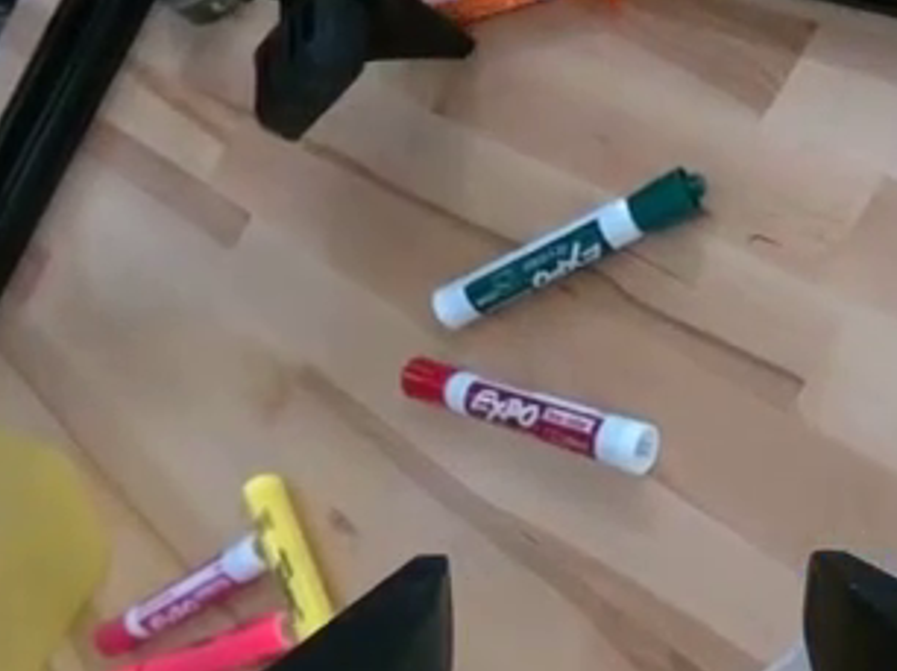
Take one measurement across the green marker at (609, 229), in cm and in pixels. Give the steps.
Actual span ~ 12.0 cm
Endpoints: (438, 315), (706, 181)
Span in the image = sqrt((706 - 438)**2 + (315 - 181)**2) = 300 px
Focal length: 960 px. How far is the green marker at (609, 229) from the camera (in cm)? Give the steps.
Depth = focal length * actual span / span in the image = 960 * 12.0 / 300 = 38.4 cm
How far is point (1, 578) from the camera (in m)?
0.463
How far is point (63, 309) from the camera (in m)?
0.585
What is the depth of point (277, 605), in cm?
42.6
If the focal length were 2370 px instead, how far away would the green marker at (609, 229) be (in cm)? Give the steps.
Depth = focal length * actual span / span in the image = 2370 * 12.0 / 300 = 94.8 cm
